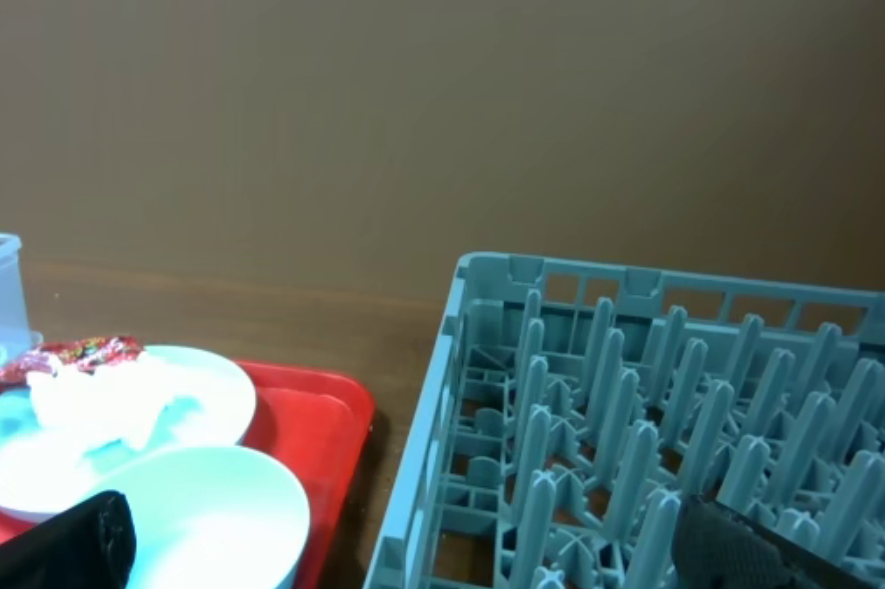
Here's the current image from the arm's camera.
Q: In the approach direction, what's the distance between the fingertips and the plate seen at column 18, row 469? Tell me briefly.
A: 0.211 m from the fingertips.
Q: From the wrist camera view, how far is the red wrapper from the fingertips? Tell me briefly.
A: Looks like 0.427 m.
Q: I need to center on the light blue bowl seen at column 217, row 498. Shift left or right? Answer in a sentence.
A: It's left for the light blue bowl seen at column 217, row 498.
Q: how much further forward from the jaw tips to the light blue bowl seen at column 217, row 498
Tell me briefly.
A: The light blue bowl seen at column 217, row 498: 0.175 m.
Q: left or right for the plate seen at column 18, row 469
Tell me briefly.
A: The plate seen at column 18, row 469? left.
